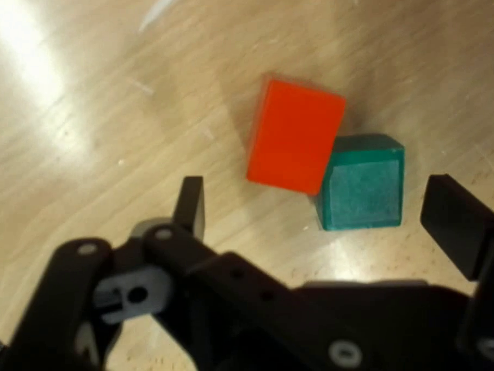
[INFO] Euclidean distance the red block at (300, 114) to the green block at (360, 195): 4.6 centimetres
